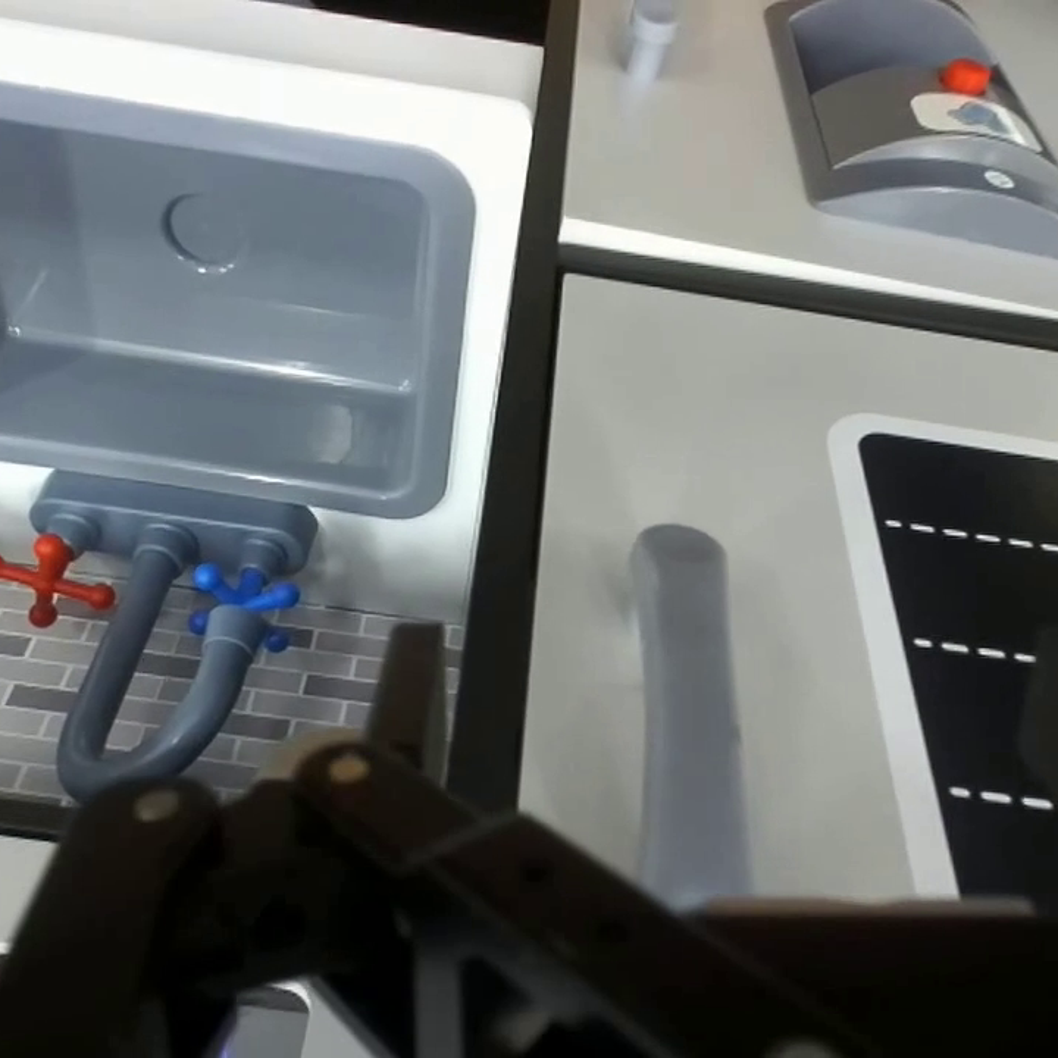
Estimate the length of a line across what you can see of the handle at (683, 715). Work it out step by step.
Real size ≈ 1.6 cm
Edge pixels: (644, 719), (735, 712)
Size in pixels = √((735 − 644)² + (719 − 712)²) = 91 px
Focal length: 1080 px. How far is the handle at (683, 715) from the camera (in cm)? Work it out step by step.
Depth = focal length × real size / size in pixels = 1080 × 1.6 / 91 = 19.0 cm
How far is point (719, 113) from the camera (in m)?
0.410
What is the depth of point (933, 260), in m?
0.355
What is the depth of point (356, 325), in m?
0.531
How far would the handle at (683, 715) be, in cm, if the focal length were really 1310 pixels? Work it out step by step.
Depth = focal length × real size / size in pixels = 1310 × 1.6 / 91 = 23.0 cm
